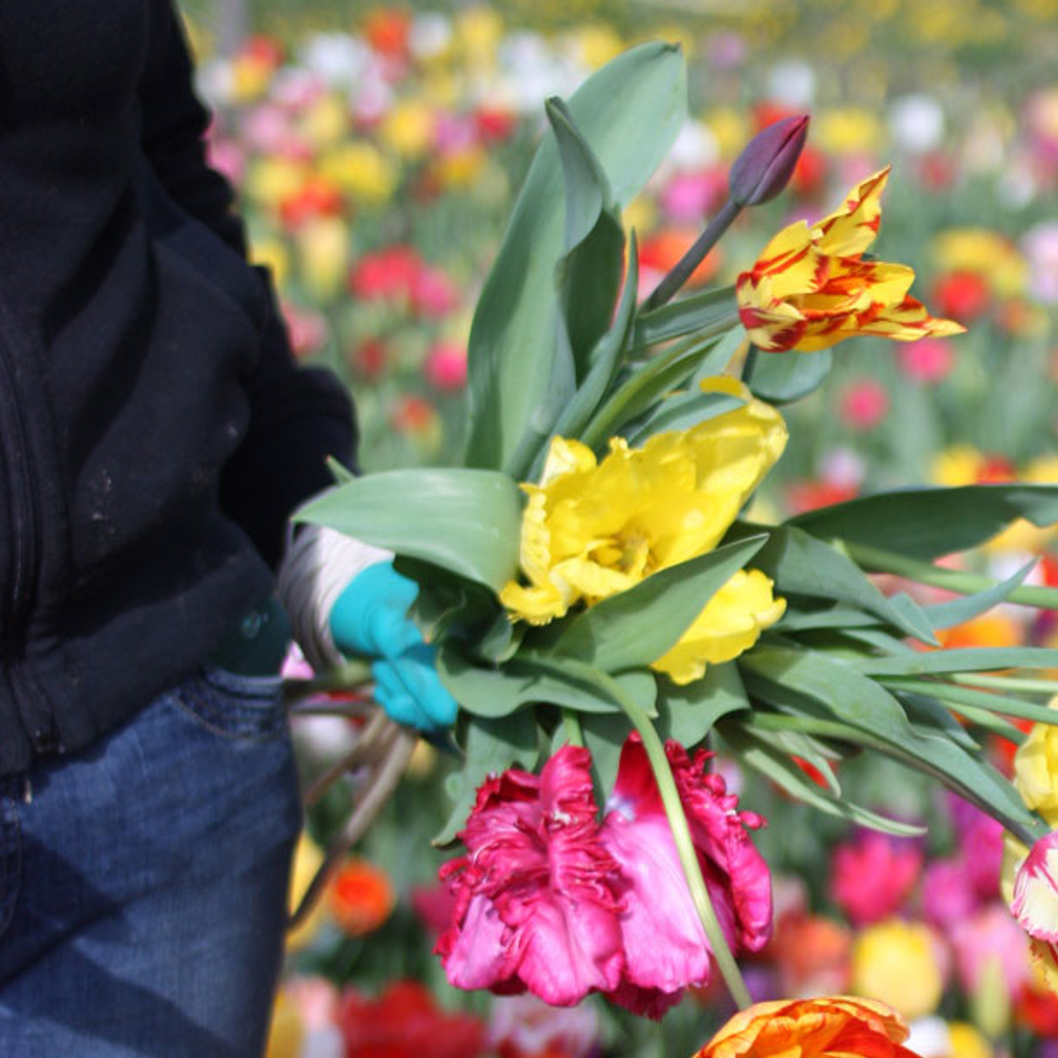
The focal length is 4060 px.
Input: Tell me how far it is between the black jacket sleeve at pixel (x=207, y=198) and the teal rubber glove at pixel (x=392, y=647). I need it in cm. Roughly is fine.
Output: 24 cm
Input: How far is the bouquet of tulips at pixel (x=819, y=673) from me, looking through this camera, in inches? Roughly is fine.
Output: 53 in
